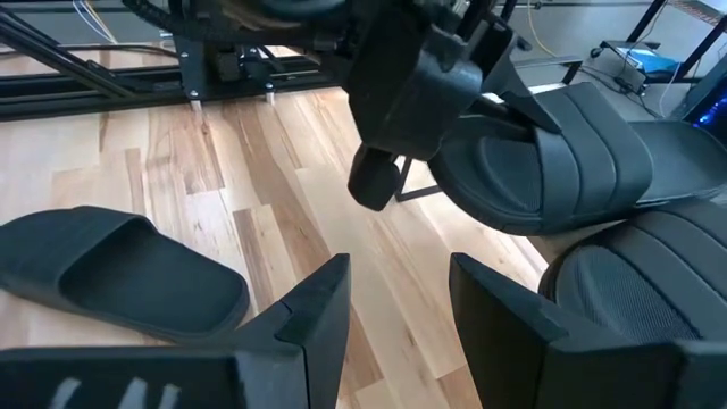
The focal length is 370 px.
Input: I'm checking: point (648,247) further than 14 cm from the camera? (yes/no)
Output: Yes.
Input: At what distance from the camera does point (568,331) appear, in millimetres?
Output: I'd estimate 62 mm.
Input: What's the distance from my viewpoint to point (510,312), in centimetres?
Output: Its depth is about 7.0 cm.
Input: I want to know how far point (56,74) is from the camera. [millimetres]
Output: Somewhere near 486 mm.
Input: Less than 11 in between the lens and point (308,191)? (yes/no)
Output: No.
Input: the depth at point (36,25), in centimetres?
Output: Its depth is about 57.9 cm.
